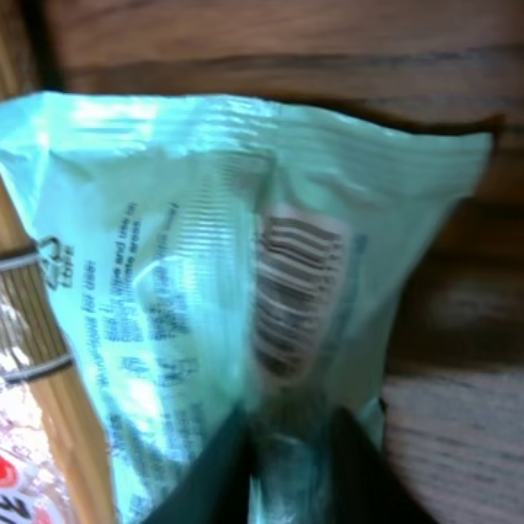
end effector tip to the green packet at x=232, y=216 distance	5 centimetres.
